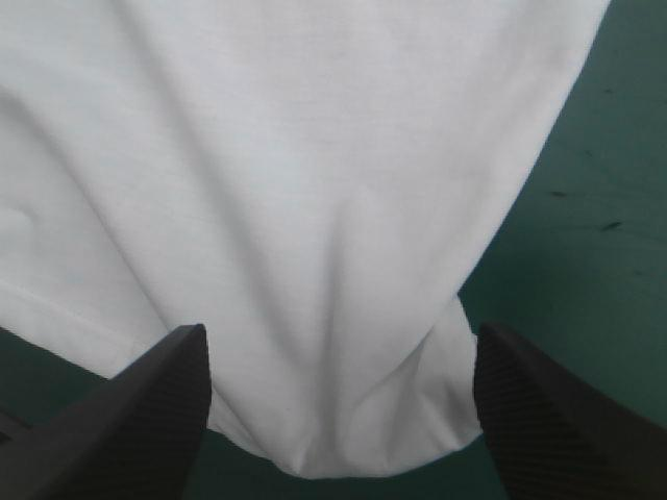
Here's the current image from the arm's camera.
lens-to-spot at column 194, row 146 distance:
7 inches
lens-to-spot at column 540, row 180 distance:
7 inches
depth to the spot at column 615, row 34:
6 inches
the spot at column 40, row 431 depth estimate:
3 inches
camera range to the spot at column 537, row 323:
7 inches
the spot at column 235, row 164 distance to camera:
7 inches
